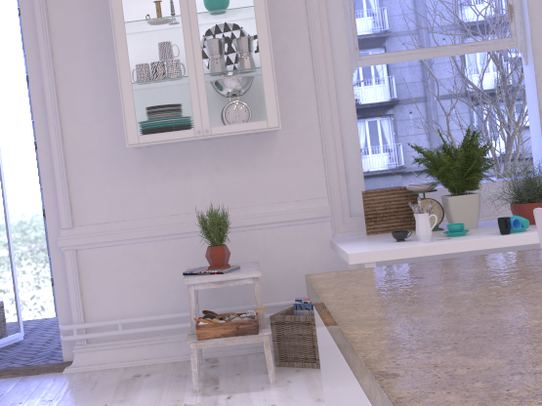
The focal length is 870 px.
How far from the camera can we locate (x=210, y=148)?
4.94 m

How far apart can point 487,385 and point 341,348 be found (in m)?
0.41

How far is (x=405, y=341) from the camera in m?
1.16

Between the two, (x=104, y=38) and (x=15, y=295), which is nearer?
(x=104, y=38)

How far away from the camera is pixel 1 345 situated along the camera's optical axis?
19.0 ft

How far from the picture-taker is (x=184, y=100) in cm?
452

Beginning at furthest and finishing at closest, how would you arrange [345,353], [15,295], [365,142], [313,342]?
[365,142]
[15,295]
[313,342]
[345,353]

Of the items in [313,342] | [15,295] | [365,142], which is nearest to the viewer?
[313,342]

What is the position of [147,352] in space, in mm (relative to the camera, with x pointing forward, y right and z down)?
(4958, -708, 863)

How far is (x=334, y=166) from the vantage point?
497 cm

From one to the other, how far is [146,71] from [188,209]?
0.87m

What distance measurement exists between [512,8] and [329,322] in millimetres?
4118

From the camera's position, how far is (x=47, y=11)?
485cm

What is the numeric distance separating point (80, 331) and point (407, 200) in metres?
1.98

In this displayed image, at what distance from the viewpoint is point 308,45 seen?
4.94 m

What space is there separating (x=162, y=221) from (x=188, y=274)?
1.86ft

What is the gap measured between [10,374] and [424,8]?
10.5ft

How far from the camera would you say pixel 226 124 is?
4.54 meters

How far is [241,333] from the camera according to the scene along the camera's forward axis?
13.8ft

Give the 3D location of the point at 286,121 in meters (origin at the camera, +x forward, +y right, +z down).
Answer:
(4.95, 0.09, -0.46)

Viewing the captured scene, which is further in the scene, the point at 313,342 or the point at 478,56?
the point at 478,56

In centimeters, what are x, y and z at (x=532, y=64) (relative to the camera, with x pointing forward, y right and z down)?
(506, 148, -79)

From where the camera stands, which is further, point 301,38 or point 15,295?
point 15,295
